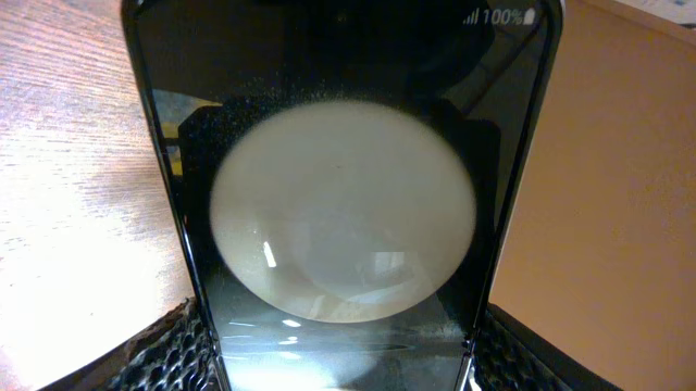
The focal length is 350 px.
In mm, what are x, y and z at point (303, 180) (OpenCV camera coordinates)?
(-9, -3, 74)

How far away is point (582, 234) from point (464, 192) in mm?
865

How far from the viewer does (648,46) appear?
0.728 metres

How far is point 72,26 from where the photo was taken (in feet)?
0.446

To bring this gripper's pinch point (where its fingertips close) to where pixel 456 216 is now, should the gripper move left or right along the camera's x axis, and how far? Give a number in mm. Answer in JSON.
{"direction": "right", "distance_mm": 25}

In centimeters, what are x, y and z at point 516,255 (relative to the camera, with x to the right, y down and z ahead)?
(39.7, 14.2, 83.5)

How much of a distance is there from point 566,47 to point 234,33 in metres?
0.940

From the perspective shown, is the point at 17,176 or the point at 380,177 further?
the point at 17,176

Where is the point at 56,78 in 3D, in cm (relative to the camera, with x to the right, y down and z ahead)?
(-11.8, -4.7, 14.1)

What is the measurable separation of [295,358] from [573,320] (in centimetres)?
90.9

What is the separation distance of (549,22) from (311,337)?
88 millimetres

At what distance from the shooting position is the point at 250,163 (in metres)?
0.072

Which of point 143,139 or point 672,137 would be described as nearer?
point 143,139

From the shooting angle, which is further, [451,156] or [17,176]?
[17,176]

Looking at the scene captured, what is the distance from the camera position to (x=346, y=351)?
0.316 ft

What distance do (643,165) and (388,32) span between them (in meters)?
0.912

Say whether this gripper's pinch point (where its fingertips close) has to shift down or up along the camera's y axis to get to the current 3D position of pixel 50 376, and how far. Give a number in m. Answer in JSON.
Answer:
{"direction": "down", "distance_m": 0.091}

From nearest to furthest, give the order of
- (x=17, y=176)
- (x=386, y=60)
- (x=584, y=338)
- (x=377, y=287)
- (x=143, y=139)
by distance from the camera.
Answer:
1. (x=386, y=60)
2. (x=377, y=287)
3. (x=17, y=176)
4. (x=143, y=139)
5. (x=584, y=338)

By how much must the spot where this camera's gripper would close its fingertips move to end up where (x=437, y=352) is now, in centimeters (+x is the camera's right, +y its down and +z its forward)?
(2.6, 1.0, 0.2)

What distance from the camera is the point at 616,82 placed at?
0.753 meters

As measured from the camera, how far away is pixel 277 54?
0.206 ft

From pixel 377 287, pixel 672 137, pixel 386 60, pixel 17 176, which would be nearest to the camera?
pixel 386 60

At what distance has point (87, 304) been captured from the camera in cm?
23.0

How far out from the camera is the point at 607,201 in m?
0.759

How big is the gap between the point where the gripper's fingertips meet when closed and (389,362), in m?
0.019

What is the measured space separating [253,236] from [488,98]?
0.057 metres

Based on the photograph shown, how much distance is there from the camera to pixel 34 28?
127mm
